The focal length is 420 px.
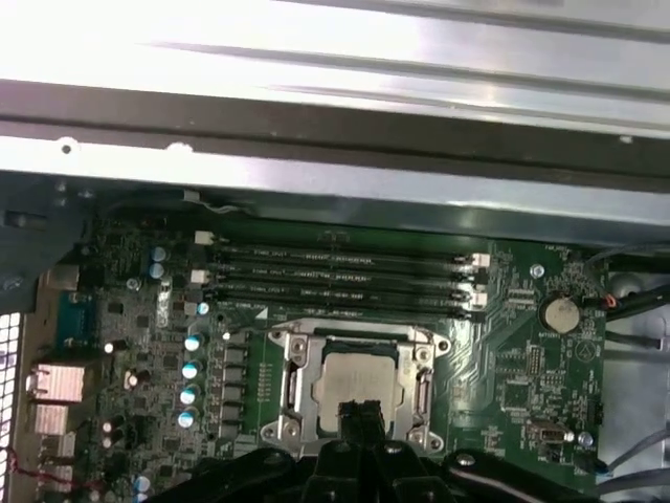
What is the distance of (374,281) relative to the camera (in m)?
0.23

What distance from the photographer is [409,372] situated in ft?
0.75

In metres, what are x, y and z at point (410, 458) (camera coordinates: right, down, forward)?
(0.020, 0.052, 0.105)

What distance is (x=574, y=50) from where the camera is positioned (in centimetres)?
26.5

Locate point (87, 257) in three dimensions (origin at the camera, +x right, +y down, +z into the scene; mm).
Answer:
(-133, 1, 223)

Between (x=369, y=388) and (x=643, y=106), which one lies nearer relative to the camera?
(x=369, y=388)

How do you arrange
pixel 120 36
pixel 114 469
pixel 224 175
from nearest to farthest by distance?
pixel 224 175 < pixel 114 469 < pixel 120 36

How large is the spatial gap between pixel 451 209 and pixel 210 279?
0.16 meters

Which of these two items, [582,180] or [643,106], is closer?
[582,180]

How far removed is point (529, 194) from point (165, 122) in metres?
0.08

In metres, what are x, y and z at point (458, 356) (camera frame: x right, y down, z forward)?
(0.071, 0.057, 0.236)

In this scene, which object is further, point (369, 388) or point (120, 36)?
point (120, 36)

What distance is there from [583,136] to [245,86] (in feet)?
0.72

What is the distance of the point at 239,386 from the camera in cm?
22.7

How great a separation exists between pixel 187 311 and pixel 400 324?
11.8cm

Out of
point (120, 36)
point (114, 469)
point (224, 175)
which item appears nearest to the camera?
point (224, 175)

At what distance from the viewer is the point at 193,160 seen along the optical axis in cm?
8.5

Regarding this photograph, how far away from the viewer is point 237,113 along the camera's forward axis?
0.08 metres

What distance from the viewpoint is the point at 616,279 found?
25.7cm

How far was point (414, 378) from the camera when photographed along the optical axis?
228 millimetres

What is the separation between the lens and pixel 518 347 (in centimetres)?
23.8

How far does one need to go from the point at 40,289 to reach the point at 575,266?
288mm

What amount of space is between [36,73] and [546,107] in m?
0.32
